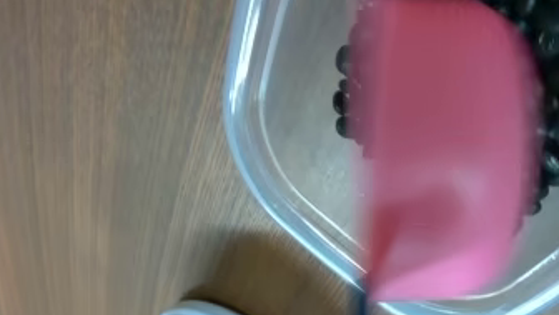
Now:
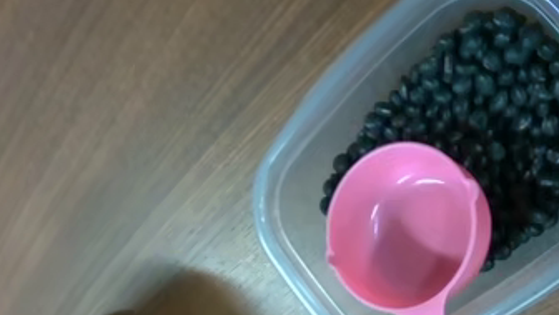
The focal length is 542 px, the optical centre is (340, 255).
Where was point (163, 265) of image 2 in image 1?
[214, 233]
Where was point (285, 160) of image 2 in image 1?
[255, 88]
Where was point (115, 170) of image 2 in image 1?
[129, 143]
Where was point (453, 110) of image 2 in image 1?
out of view
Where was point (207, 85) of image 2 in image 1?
[173, 8]
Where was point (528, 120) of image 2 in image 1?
out of view
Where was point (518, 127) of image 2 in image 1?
out of view
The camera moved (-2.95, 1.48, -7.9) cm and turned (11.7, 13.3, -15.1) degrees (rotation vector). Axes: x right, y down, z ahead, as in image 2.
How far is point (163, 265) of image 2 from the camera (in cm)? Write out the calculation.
Match in image 1: (214, 233)
Lens distortion: small
With the camera's turn undone = (214, 233) rotated by (-11.7, -13.3, 15.1) degrees = (67, 294)
Disparity in x = 67 - 163 = -96 px
Pixels from centre = 67 - 340 = -273 px
Depth = (focal length · move right - pixels from centre · move ahead) / disparity = (542 · (-2.95) - (-273) · (-7.9)) / (-96) = (-1598.9 - 2156.7) / (-96) = -3755.6 / (-96) = 39.1 cm
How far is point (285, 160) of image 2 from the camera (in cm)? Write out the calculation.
Match in image 1: (255, 88)
Lens distortion: small
With the camera's turn undone = (255, 88) rotated by (-11.7, -13.3, 15.1) degrees = (161, 164)
Disparity in x = 161 - 285 = -124 px
Pixels from centre = 161 - 340 = -179 px
Depth = (focal length · move right - pixels from centre · move ahead) / disparity = (542 · (-2.95) - (-179) · (-7.9)) / (-124) = (-1598.9 - 1414.1) / (-124) = -3013 / (-124) = 24.3 cm
